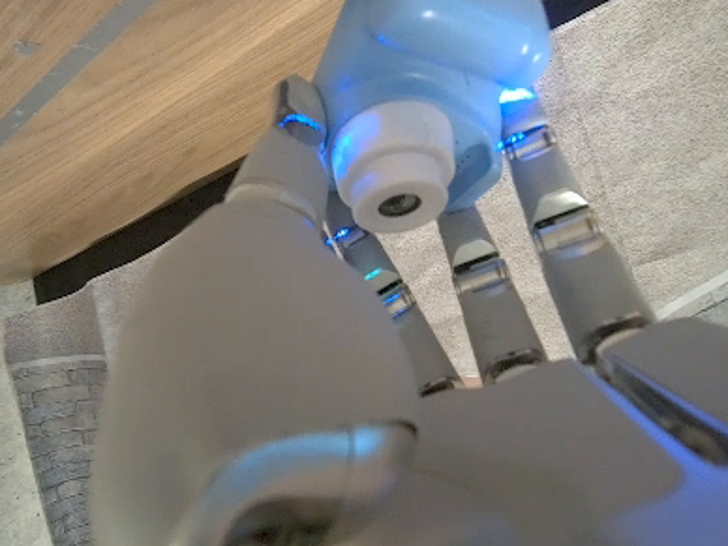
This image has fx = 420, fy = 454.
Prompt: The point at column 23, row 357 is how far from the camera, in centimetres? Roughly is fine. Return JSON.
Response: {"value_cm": 63}

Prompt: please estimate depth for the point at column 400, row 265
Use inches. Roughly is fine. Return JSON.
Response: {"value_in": 17}

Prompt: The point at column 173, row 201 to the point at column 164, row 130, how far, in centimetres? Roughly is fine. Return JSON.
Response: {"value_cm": 19}

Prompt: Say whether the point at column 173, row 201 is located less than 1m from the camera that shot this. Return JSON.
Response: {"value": true}

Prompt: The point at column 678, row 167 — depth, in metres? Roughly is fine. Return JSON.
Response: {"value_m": 0.35}

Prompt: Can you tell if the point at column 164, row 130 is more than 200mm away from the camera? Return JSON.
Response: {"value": true}

